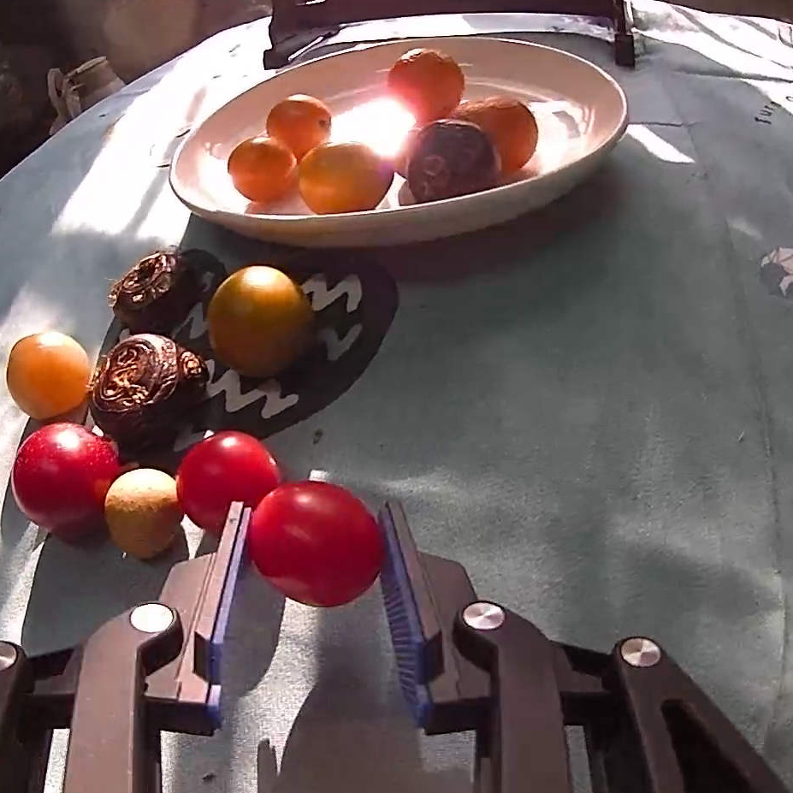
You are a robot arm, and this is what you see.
Q: In the image, to move the large orange fruit at column 423, row 79 to the yellow fruit at column 257, row 311, is the direction down or up?
A. down
B. up
A: A
Q: Across the image, toward the large orange fruit at column 423, row 79, which way does the white oval plate at column 575, row 103 need to go? Left or right?
A. left
B. right
A: A
Q: Would the yellow fruit at column 257, row 311 be too wide to fit between fingers spread 28 millimeters apart?
A. No
B. Yes
A: B
Q: If the yellow fruit at column 257, row 311 were pushed to the large orange fruit at column 423, row 79, would it move closer to the viewer or farther from the viewer?
A. closer
B. farther
A: B
Q: Is the red fruit at column 67, row 470 supposed to come closer to the camera or go farther from the camera to get to the large orange fruit at column 423, row 79?
A. farther
B. closer
A: A
Q: Which horizontal direction in the frame leads the red fruit at column 67, row 470 to the yellow fruit at column 257, row 311?
A. right
B. left
A: A
